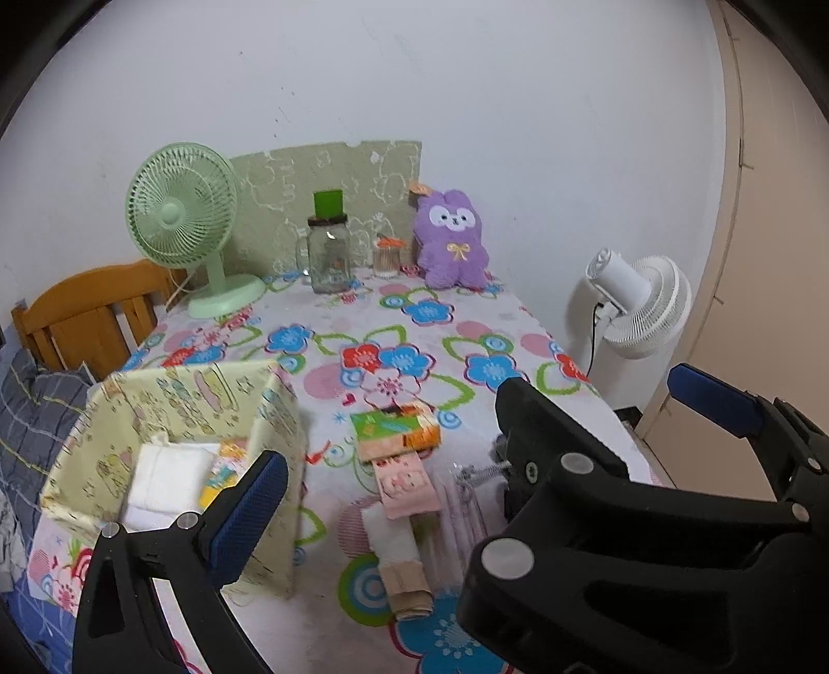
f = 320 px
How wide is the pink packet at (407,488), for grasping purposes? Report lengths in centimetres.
4.1

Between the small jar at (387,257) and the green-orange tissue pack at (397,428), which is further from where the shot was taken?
small jar

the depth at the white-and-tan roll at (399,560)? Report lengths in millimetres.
184

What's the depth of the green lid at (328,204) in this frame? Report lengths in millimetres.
483

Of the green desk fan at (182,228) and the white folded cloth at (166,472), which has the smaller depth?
white folded cloth

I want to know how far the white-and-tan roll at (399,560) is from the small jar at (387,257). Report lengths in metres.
0.544

